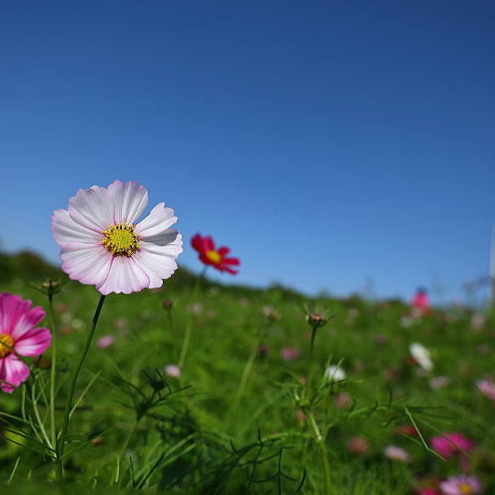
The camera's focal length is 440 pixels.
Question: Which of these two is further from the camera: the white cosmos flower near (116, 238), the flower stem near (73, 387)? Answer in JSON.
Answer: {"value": "white cosmos flower"}

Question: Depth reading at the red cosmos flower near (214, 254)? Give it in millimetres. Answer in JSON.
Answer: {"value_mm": 509}

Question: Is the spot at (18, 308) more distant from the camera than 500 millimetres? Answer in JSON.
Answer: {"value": false}

